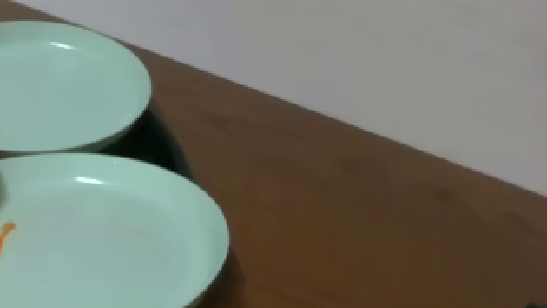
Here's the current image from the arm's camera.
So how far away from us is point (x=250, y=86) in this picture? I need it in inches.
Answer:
24.6 inches
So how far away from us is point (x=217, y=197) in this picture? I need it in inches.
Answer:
17.2 inches
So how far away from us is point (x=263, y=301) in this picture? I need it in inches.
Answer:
14.0 inches
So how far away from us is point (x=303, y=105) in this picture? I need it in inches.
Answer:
24.5 inches
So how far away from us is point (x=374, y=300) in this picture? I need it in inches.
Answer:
15.4 inches
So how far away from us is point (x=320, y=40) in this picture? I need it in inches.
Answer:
23.1 inches
